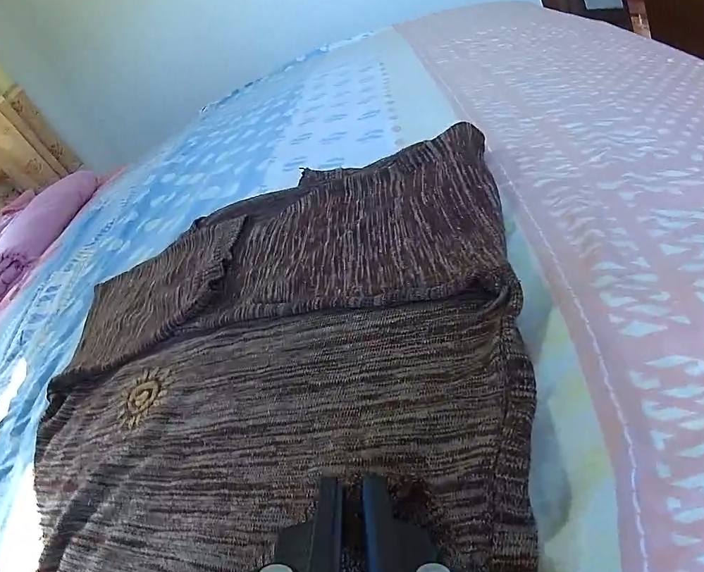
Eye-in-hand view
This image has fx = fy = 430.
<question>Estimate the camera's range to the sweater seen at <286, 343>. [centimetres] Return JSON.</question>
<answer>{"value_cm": 24.6}</answer>
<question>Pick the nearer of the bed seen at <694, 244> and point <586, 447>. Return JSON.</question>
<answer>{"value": "point <586, 447>"}</answer>
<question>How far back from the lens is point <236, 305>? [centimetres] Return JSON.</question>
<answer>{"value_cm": 29.1}</answer>
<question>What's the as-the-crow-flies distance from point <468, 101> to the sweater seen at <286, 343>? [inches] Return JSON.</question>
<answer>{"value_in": 13.6}</answer>
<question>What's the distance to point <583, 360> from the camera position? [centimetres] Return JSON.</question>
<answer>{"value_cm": 16.5}</answer>
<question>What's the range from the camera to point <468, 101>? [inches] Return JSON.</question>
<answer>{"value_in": 17.1}</answer>
